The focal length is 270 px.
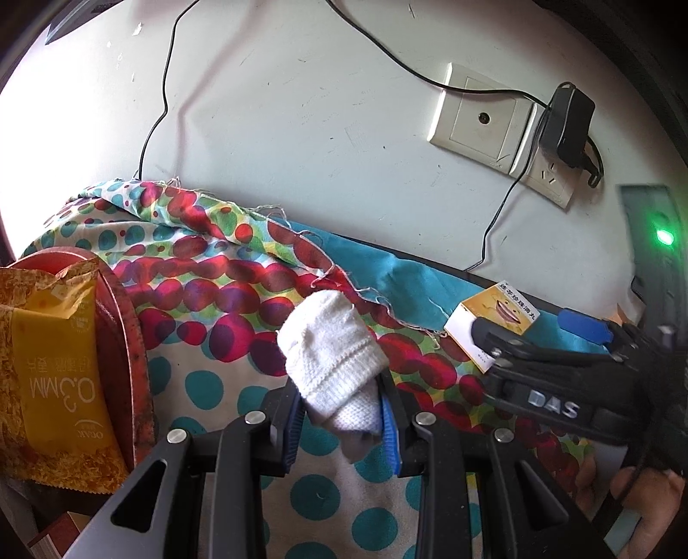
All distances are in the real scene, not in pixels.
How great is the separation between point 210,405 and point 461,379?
6.30 inches

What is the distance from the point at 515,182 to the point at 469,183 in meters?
0.05

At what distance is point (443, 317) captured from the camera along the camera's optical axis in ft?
0.68

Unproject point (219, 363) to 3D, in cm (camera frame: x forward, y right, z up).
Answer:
(14.1, -7.0, -3.9)

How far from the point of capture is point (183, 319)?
0.512 ft

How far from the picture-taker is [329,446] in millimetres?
120

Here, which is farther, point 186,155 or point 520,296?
point 186,155

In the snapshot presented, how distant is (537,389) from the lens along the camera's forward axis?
3.58 inches

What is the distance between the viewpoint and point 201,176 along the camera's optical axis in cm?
25.3

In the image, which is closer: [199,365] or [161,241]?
[199,365]

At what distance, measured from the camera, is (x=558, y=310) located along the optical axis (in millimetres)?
269

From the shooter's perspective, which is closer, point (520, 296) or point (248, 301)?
point (248, 301)

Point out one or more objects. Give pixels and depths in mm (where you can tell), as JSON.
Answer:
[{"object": "white knitted sock", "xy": [333, 351], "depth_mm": 94}, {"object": "plugged charger", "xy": [566, 125]}, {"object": "dotted cloth", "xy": [207, 301], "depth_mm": 169}, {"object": "red bowl", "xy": [125, 357]}, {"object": "yellow snack packet", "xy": [52, 387]}]

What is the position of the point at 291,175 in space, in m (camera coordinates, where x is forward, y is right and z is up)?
(0.243, -0.048, 0.122)

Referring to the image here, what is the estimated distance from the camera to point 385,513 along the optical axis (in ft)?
0.32

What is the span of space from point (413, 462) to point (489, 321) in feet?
0.36

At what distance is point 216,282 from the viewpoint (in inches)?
7.26

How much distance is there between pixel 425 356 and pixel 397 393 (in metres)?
0.09
